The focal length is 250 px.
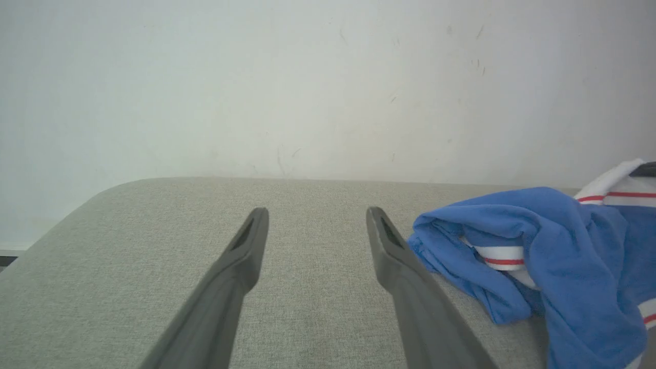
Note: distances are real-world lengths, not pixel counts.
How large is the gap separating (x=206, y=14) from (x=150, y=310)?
46.5 centimetres

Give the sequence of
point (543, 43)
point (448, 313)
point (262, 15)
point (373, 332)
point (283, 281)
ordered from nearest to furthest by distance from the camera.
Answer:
point (448, 313) < point (373, 332) < point (283, 281) < point (262, 15) < point (543, 43)

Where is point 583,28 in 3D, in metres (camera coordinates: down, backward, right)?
(-0.307, -0.483, 0.529)

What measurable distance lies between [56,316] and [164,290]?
86 mm

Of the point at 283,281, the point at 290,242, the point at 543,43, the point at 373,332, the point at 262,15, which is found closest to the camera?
the point at 373,332

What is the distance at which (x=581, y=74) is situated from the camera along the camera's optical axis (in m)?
0.530

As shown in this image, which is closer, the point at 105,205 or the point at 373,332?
the point at 373,332

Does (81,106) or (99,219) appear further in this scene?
(81,106)

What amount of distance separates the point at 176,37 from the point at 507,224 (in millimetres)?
565

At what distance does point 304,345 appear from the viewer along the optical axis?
189mm

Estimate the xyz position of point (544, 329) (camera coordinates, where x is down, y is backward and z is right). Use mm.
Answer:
(128, -206, 186)

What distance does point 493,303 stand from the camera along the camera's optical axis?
0.209m

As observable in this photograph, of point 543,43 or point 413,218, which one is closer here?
point 413,218

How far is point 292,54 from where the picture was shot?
48.0cm

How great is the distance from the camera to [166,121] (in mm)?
526

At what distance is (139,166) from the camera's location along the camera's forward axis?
22.49 inches

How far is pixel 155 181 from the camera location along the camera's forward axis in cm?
42.5

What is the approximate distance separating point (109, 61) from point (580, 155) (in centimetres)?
109.8

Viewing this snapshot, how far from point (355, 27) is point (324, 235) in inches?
15.24

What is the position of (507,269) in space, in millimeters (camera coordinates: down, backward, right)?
(74, -204, 149)

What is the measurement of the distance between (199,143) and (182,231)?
1.020 feet

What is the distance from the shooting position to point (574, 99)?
1.833 ft

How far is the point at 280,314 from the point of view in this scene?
0.208 meters
